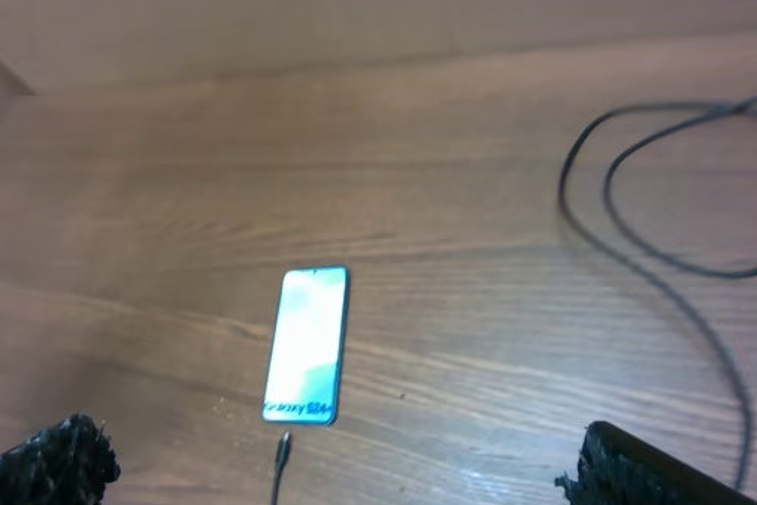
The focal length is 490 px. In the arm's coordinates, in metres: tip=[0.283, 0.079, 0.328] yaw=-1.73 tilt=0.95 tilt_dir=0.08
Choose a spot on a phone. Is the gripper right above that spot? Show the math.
Phone: at (312, 307)
Going straight down, the gripper lands at: (480, 500)
Error right in the image ≈ -0.149 m
Error up in the image ≈ 0.181 m
Image right, in the arm's axes = (cos(yaw), sin(yaw)) = (cos(-1.73), sin(-1.73)) = (-0.159, -0.987)
Image up, in the arm's axes = (-sin(yaw), cos(yaw)) = (0.987, -0.159)
Move = error right · image right + error up · image up = -0.149 · (-0.159, -0.987) + 0.181 · (0.987, -0.159) = (0.202, 0.118) m
New position = tip + move = (0.283, 0.079) + (0.202, 0.118) = (0.485, 0.197) m
Length of the move = √(0.202² + 0.118²) = 0.234 m
Lined up (within 0.02 m)? 0.234 ≥ 0.02, so no
